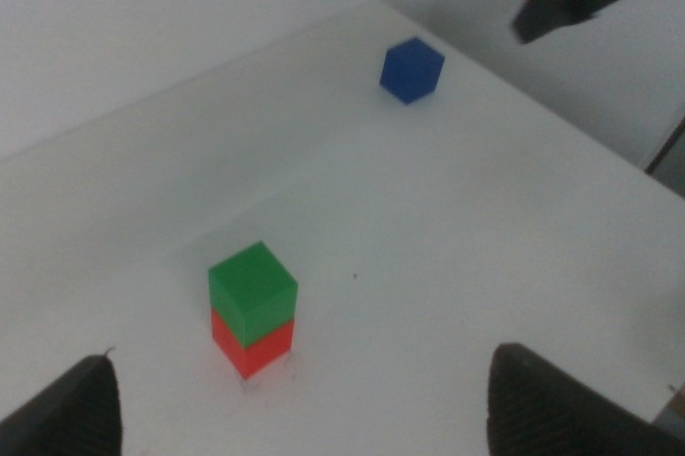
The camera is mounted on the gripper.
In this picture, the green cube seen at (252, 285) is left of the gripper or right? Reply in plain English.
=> Confirmed: left.
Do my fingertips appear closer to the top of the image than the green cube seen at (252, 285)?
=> No.
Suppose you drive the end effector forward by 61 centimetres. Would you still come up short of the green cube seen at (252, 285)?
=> no
